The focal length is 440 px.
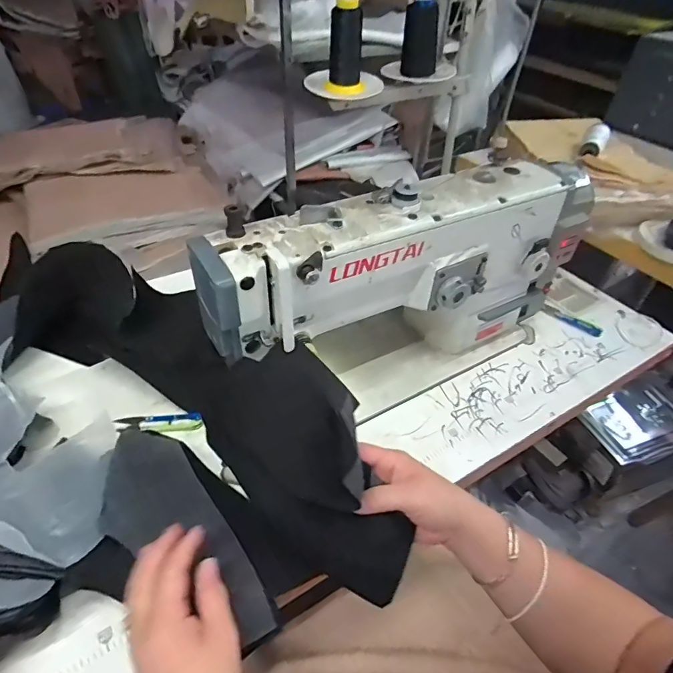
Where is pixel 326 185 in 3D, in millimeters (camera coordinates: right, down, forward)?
(-38, -559, 1638)

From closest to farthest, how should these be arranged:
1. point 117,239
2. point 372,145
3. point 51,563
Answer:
point 51,563 < point 117,239 < point 372,145

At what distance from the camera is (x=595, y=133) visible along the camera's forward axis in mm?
798

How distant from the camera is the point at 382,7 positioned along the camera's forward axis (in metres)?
1.53

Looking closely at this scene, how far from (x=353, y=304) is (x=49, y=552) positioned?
13.59 inches

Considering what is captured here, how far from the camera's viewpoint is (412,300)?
20.38 inches

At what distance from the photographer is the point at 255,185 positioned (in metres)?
1.63

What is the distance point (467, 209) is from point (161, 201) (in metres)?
1.50

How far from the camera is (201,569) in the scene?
340mm

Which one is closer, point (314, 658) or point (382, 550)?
point (382, 550)

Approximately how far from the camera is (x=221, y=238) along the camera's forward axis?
403 millimetres

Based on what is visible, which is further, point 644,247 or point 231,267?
point 644,247

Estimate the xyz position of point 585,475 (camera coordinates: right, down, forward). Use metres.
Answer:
(0.648, 0.361, 1.150)

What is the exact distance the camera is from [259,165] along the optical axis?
1.59 metres

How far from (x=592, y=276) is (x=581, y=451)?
1.469 ft

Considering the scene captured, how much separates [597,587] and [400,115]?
161.2 cm

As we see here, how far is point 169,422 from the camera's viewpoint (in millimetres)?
525

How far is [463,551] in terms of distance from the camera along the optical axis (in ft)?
1.29

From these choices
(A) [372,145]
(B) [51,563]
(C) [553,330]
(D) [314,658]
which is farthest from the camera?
(A) [372,145]

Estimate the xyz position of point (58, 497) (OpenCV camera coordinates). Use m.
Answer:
(-0.246, 0.143, 0.391)

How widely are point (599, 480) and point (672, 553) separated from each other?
0.768ft

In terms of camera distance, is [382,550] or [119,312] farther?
[119,312]

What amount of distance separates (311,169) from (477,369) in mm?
1223
